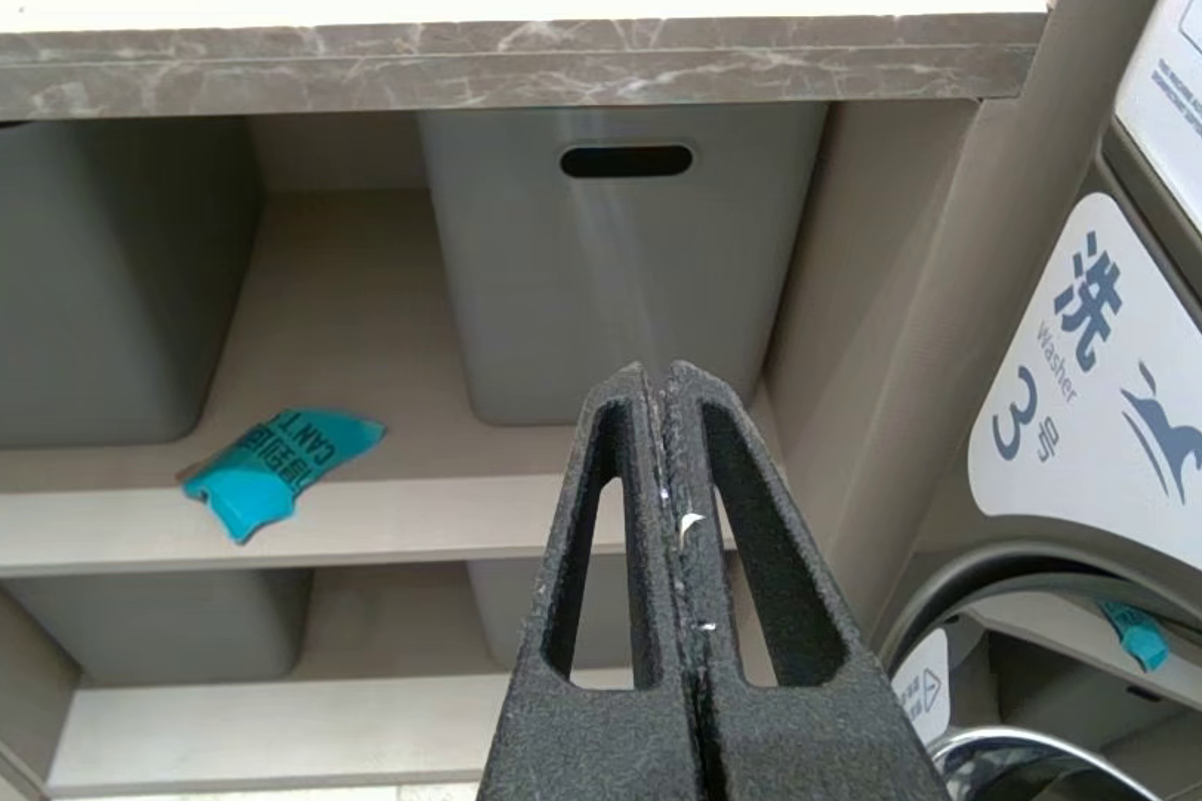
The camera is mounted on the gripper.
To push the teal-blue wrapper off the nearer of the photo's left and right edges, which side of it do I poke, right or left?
Right.
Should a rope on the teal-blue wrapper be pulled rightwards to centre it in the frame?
Yes.
